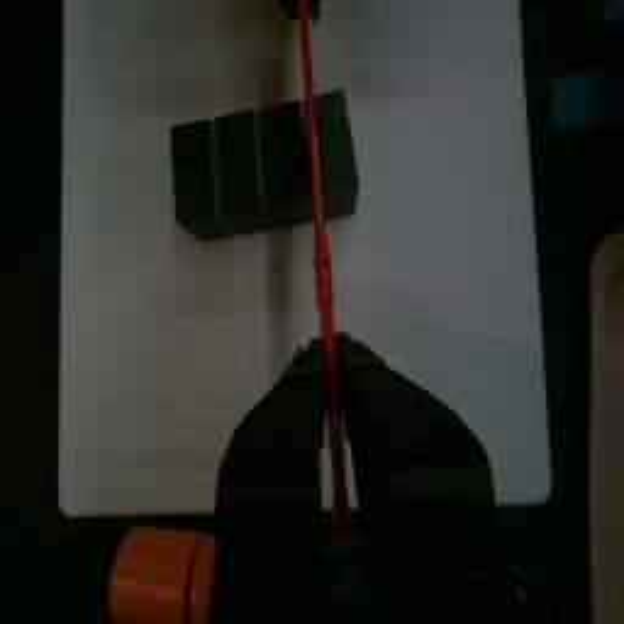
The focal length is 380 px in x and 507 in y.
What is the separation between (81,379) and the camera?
0.699 feet

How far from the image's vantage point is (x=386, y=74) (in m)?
0.213

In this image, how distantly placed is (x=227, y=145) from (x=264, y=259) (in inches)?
2.05

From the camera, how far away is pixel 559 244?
202 mm

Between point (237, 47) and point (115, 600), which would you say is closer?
point (115, 600)

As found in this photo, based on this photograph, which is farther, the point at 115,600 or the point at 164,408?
the point at 164,408

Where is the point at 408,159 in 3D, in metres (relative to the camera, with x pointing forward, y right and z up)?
(0.209, 0.052, 0.062)

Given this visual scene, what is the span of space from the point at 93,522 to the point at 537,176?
0.280 metres

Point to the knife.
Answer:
(313, 171)

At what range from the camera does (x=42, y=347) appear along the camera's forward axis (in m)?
0.217

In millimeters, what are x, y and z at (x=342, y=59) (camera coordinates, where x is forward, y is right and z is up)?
(215, 16, 106)

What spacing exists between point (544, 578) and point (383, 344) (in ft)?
0.391

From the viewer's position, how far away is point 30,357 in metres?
0.217

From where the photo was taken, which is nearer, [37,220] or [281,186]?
[281,186]

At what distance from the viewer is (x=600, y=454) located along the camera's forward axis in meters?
0.188

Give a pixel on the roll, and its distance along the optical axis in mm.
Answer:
[244,166], 174 mm

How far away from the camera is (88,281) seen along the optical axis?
217 mm

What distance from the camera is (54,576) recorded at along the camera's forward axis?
0.207 metres

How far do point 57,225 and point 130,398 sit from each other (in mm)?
89
